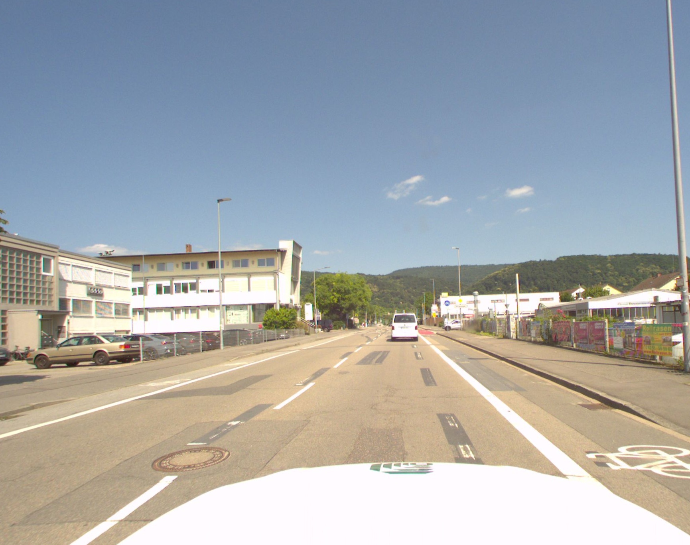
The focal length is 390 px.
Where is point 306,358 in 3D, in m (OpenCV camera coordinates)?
(-1.59, 3.65, 16.63)

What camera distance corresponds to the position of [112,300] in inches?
1682

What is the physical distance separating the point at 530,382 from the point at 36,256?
131 feet

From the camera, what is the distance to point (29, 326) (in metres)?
30.9

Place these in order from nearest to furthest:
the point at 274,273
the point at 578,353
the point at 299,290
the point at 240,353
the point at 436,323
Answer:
the point at 578,353, the point at 240,353, the point at 274,273, the point at 299,290, the point at 436,323

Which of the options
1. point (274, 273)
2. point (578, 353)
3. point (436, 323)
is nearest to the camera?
point (578, 353)

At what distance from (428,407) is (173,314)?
174ft

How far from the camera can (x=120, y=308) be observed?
4384cm

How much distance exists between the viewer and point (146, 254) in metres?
55.1

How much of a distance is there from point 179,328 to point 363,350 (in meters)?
40.6

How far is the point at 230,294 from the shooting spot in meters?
52.8

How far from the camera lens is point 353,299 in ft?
242

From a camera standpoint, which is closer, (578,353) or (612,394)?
(612,394)

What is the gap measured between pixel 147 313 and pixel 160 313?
68.2 inches

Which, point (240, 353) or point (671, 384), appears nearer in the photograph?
point (671, 384)

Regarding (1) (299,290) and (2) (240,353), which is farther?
(1) (299,290)

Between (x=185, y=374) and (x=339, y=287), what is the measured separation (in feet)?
198

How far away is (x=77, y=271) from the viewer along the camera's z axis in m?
39.0

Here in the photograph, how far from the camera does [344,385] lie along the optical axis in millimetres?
9096

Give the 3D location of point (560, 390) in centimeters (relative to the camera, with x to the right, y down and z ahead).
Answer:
(468, 250, 761)

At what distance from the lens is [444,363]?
12803 millimetres

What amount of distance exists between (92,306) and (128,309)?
4.85 meters

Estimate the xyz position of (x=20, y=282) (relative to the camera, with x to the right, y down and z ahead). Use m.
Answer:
(-23.86, 0.98, 32.60)
